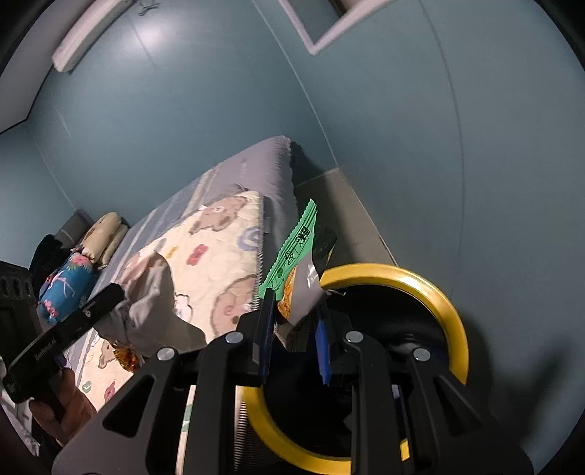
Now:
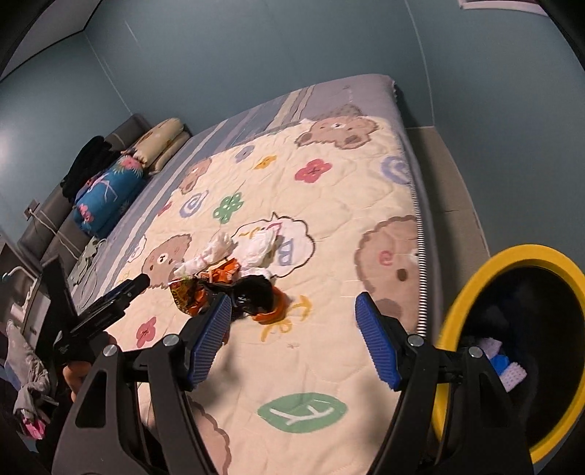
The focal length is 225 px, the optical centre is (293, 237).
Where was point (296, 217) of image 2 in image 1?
[185, 293]
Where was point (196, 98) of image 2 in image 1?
[127, 191]
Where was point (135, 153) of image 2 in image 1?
[83, 250]
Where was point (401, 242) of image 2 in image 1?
[240, 296]
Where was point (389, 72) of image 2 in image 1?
[286, 130]
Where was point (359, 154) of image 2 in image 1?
[226, 232]
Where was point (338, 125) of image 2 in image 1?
[218, 209]
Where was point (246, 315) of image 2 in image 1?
hidden
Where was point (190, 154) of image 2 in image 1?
[129, 246]
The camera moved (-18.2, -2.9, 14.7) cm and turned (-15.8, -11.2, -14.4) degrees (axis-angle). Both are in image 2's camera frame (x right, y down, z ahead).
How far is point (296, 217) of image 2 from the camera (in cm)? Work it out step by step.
In image 1: (185, 293)
Lens distortion: too large to triangulate
Depth ≈ 41.1 cm
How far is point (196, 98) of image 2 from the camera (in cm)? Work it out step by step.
In image 1: (127, 191)
Lens distortion: too large to triangulate
Depth ≈ 156.6 cm
